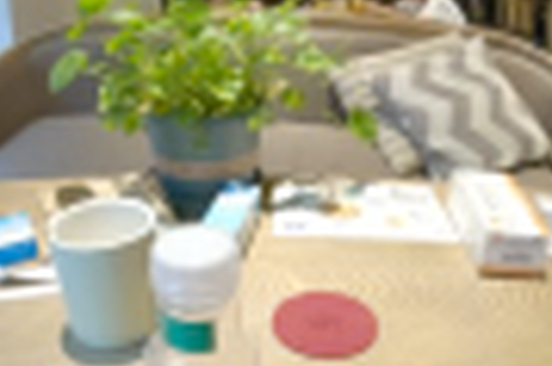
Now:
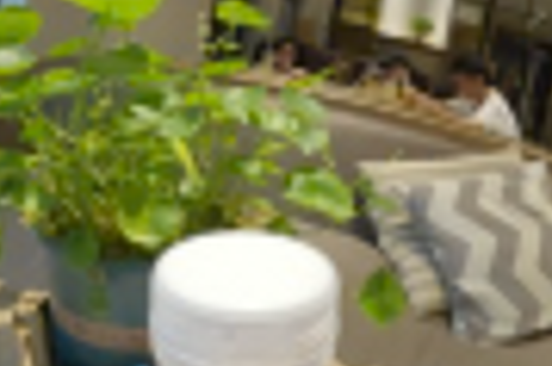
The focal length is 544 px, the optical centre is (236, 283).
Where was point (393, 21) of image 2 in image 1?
out of view
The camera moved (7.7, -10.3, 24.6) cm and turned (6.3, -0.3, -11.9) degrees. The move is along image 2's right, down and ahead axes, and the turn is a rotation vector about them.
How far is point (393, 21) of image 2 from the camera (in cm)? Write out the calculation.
In image 1: out of view, so can't triangulate
Depth by eye: about 448.9 cm
